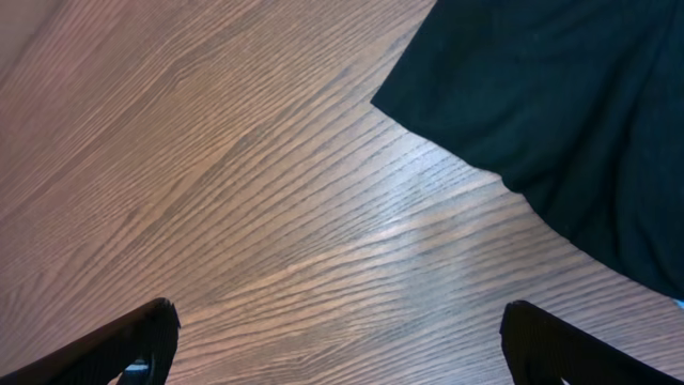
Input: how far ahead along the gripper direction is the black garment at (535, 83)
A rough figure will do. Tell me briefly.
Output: 0.14 m in the pointing direction.
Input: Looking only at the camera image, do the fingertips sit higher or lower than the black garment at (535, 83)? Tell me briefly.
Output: The fingertips are lower in the camera image.
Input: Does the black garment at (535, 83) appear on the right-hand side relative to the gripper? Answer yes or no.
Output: yes
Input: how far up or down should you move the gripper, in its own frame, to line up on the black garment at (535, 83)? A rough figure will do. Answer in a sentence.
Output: Move 0.04 m up.
